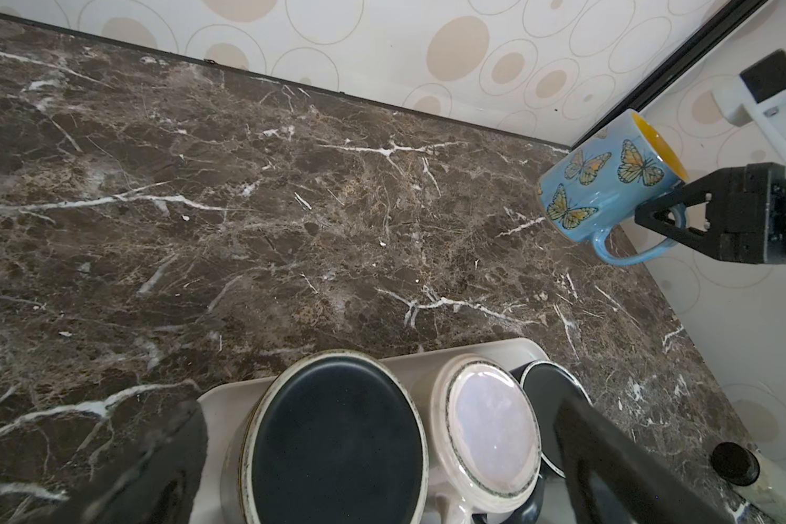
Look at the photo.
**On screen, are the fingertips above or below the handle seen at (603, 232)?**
below

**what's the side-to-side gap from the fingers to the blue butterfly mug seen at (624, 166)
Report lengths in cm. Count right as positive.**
+22.6

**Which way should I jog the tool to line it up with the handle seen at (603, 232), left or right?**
right

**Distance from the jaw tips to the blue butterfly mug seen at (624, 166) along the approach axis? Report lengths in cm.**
24.8

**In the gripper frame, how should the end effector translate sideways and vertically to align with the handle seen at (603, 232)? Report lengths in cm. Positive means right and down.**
(+23.5, +8.7)

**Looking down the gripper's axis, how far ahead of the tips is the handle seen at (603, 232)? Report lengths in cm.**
26.1

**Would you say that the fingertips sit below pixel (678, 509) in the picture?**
no

